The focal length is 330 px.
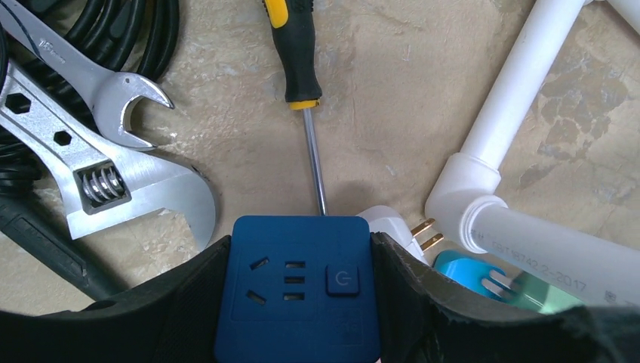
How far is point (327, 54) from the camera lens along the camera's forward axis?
0.187 m

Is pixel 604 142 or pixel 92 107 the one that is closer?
pixel 92 107

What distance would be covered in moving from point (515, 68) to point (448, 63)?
0.127 feet

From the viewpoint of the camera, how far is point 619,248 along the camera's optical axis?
0.376 feet

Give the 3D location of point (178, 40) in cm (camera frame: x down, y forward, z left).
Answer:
(-7.4, 16.7, 7.6)

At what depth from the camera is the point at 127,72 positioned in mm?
147

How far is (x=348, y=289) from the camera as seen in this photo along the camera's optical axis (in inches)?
4.62

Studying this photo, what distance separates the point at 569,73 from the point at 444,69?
10.3 centimetres

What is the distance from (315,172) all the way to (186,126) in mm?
76

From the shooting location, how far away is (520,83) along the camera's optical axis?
0.191m

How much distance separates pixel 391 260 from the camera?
10.7 centimetres

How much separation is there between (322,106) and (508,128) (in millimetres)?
112

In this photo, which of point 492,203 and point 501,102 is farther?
point 501,102

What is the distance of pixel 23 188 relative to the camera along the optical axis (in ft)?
0.491

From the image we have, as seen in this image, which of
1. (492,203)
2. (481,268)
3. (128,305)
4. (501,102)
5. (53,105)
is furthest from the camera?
(481,268)

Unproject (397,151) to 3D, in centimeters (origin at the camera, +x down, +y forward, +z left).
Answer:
(-2.1, 20.8, -4.6)

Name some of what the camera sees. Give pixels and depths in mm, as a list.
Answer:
- wrenches (151, 193): 160 mm
- socket cube (296, 299): 118 mm

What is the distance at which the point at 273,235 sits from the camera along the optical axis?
13.1cm
